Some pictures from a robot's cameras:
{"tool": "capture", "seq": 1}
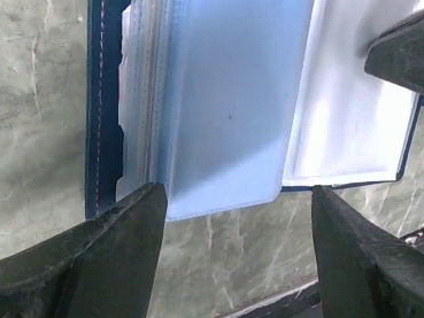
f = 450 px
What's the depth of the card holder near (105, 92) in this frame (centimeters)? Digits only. 15.3
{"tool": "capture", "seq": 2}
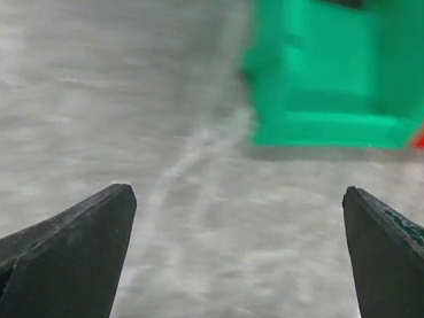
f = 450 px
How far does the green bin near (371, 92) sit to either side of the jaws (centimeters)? right: 8.7
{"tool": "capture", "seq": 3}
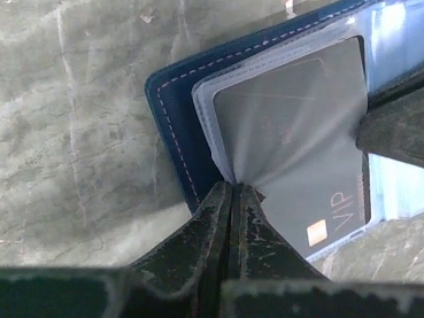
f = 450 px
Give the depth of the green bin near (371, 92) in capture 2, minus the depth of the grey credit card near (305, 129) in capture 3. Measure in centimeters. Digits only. 20.3
